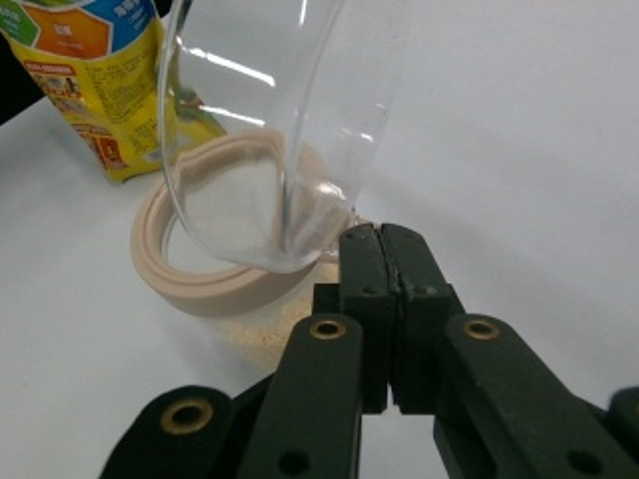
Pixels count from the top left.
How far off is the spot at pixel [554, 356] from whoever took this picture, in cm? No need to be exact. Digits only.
18

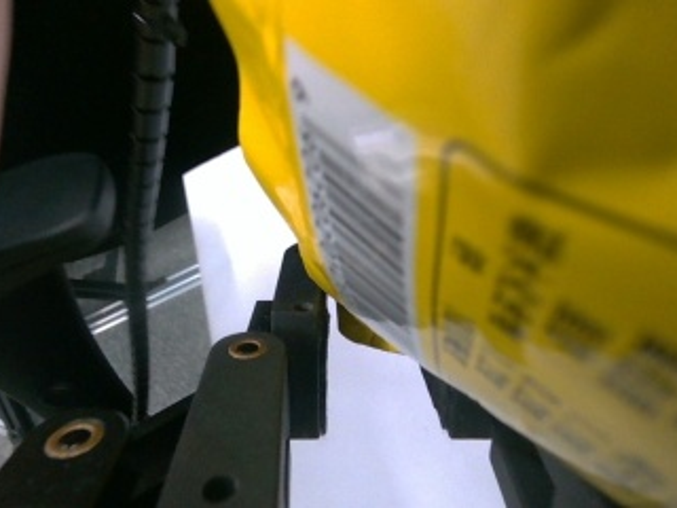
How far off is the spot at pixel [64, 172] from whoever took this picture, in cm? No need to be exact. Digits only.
25

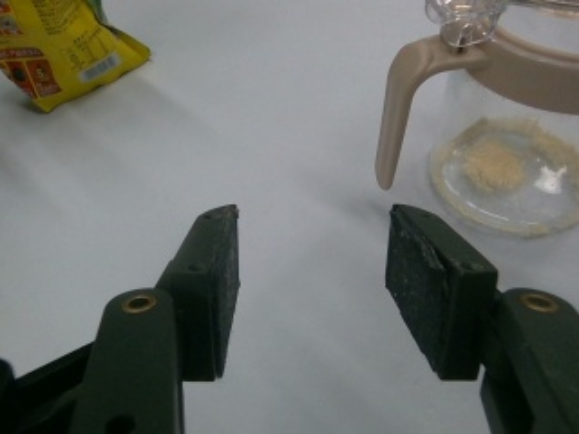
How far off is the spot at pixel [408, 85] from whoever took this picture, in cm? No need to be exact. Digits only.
14

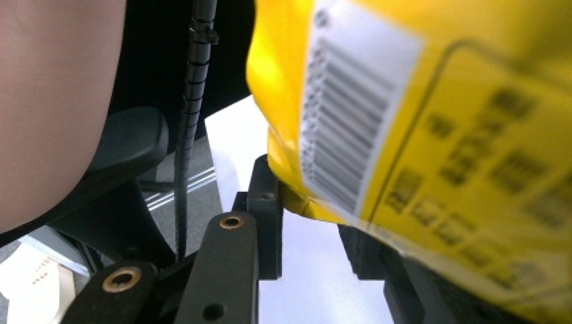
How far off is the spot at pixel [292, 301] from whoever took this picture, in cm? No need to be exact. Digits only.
21

